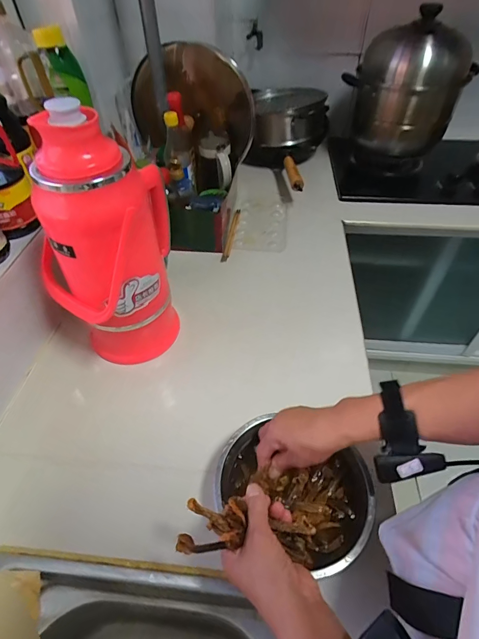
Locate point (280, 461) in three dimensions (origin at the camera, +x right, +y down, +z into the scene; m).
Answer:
(0.051, 0.179, 0.454)

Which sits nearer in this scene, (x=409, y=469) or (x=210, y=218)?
(x=409, y=469)

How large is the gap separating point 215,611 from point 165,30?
4.075 feet

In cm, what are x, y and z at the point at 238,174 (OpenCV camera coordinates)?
(-0.4, -41.7, 103.5)

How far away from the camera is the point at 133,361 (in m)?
0.63

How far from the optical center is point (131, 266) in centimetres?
50.9

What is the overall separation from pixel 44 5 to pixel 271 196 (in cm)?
61.1

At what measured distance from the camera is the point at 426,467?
0.38 m

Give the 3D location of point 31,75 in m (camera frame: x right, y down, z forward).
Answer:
(-0.358, -0.420, 0.619)

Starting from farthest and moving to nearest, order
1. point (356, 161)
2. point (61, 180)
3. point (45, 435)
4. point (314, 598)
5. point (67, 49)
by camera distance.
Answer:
point (356, 161) → point (67, 49) → point (45, 435) → point (61, 180) → point (314, 598)

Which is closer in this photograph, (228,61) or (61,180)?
(61,180)

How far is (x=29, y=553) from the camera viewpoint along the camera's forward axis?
17.61 inches

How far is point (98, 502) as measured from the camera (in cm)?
50.8

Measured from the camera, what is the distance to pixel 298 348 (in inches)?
26.43

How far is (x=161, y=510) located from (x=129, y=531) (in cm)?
4.8

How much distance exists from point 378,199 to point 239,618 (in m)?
0.95

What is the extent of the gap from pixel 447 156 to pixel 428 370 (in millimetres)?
784

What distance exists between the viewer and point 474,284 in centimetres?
115.1

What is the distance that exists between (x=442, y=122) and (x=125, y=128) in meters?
0.82

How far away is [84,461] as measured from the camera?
54.1cm

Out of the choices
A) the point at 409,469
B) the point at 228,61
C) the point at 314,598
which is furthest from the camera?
the point at 228,61

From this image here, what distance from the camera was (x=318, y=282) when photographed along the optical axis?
75.9cm

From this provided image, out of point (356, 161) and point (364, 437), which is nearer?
point (364, 437)
